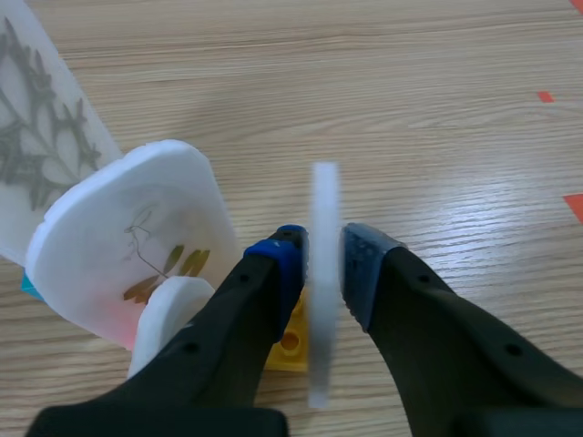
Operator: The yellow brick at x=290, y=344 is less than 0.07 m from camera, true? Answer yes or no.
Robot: no
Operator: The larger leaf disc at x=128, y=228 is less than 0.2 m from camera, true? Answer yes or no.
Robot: yes
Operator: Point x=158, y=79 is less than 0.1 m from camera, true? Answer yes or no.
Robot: no
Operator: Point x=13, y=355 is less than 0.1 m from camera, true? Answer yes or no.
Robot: no
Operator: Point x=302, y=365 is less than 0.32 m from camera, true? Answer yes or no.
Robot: yes
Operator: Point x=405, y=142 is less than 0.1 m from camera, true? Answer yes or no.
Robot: no
